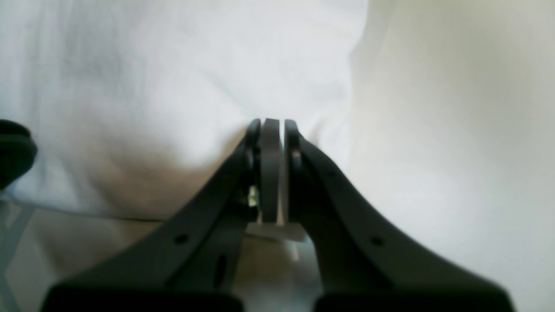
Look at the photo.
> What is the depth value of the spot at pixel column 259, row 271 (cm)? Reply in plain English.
Approximately 13.6 cm.
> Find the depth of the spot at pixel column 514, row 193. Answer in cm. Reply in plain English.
Maybe 13.1 cm.
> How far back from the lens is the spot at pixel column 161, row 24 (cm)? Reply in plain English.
Around 15.2 cm.
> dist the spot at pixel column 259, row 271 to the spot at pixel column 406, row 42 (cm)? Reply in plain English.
Best guess: 16.5 cm.
